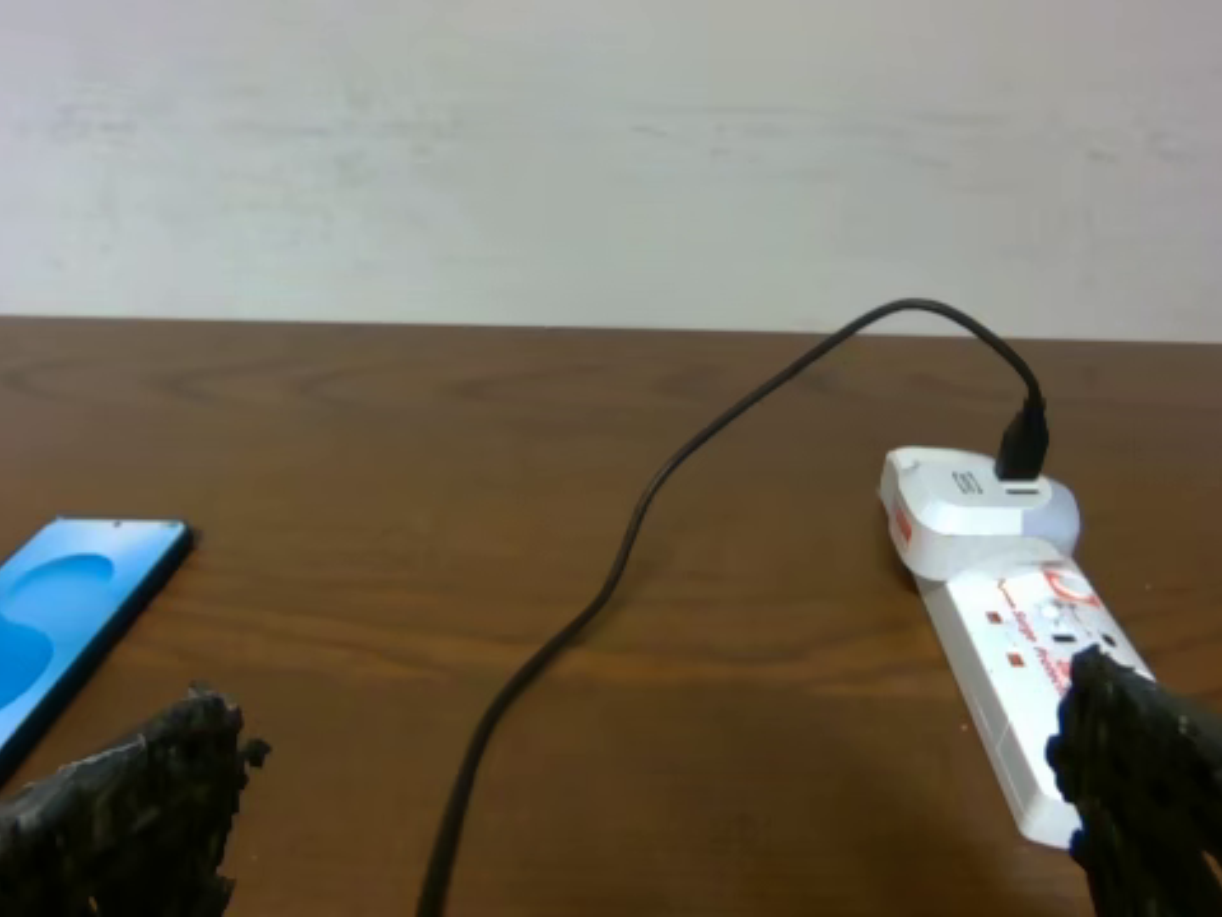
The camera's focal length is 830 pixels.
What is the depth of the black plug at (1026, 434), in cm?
33.8
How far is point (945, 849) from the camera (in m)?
0.260
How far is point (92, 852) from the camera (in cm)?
6.9
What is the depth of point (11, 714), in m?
0.293
